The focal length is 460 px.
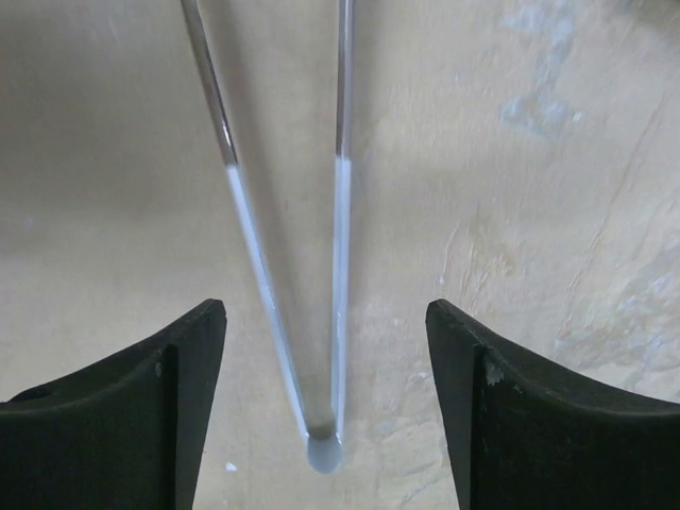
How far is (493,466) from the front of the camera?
0.090 meters

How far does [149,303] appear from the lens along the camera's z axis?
0.213 metres

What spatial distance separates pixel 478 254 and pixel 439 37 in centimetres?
9.8

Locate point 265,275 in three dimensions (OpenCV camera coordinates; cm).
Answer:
(-3.5, 1.0, 21.4)

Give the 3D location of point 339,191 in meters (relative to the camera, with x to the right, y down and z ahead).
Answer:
(0.000, -0.028, 0.208)

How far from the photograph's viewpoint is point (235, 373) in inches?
8.80

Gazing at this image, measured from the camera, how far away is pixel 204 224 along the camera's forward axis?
0.207 metres

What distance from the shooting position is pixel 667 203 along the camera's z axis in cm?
21.9

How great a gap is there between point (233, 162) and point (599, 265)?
180 millimetres

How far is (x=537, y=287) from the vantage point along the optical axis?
224 millimetres

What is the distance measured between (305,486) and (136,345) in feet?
0.567

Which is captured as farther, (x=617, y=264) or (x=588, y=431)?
(x=617, y=264)

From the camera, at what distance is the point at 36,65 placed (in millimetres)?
188

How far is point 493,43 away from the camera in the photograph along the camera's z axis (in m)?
0.198

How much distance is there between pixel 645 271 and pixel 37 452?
10.00 inches

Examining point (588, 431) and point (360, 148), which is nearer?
point (588, 431)

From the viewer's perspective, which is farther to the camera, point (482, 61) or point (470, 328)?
point (482, 61)

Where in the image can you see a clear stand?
(261, 266)
